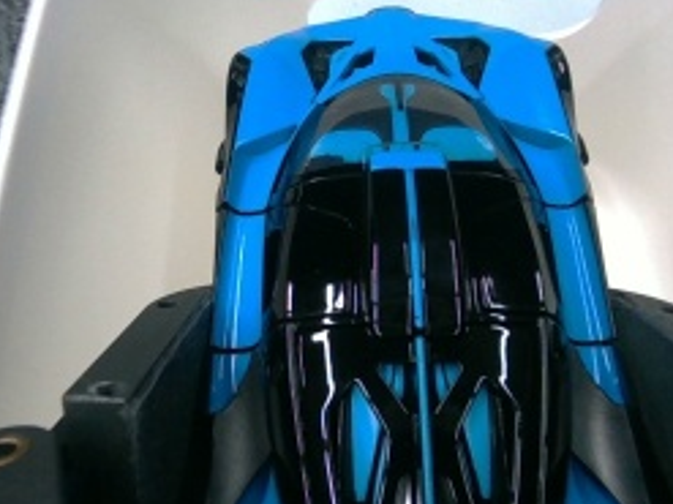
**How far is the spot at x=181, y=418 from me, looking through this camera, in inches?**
approx. 2.9 inches

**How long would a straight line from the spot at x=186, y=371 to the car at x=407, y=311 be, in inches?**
approx. 1.1 inches

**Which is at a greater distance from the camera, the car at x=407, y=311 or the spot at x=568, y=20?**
the spot at x=568, y=20

